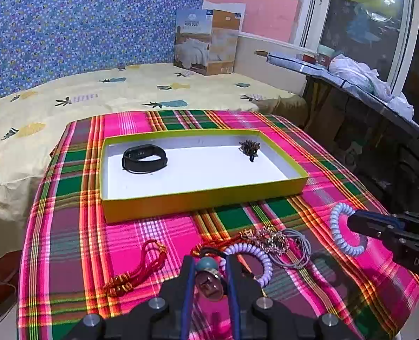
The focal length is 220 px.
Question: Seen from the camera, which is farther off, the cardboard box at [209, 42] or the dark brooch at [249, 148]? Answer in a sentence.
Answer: The cardboard box is more distant.

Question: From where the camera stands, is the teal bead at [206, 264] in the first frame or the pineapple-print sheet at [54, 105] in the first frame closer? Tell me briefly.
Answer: The teal bead.

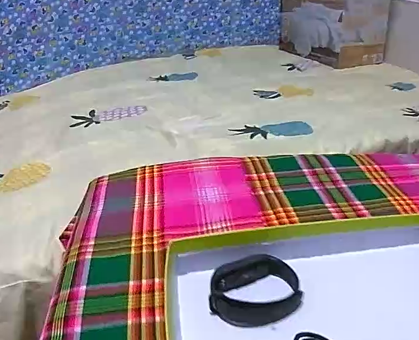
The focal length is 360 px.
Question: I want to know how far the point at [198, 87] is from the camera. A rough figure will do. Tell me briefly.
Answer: 108 cm.

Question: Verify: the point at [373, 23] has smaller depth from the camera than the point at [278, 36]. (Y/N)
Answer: Y

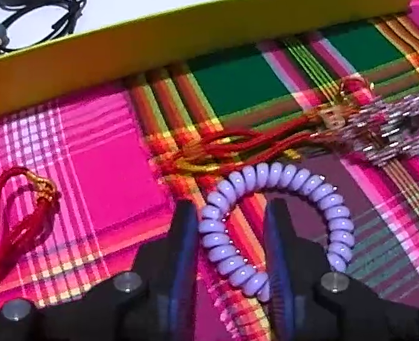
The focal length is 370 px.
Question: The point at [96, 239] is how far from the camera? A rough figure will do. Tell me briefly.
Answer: Maybe 13 cm.

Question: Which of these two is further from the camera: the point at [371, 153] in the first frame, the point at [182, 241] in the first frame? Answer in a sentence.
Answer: The point at [371, 153] in the first frame is the farther one.

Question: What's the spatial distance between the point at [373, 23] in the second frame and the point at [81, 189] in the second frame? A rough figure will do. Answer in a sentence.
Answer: That's roughly 134 cm.

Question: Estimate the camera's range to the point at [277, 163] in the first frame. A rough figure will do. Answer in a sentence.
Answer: That's 36 cm.

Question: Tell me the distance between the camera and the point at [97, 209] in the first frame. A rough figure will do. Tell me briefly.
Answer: Close to 22 cm.

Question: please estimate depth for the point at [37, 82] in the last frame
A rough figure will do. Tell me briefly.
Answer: 14 cm.

